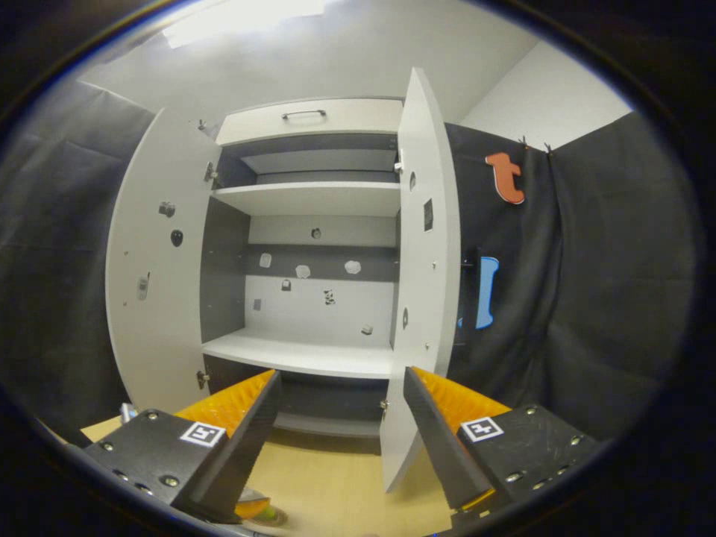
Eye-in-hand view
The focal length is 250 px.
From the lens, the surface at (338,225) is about 813 millimeters away.
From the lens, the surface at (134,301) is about 274 millimeters away.
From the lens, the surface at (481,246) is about 894 millimeters away.
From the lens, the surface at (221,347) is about 542 millimeters away.
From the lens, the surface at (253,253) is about 815 millimeters away.
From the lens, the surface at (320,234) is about 816 millimeters away.
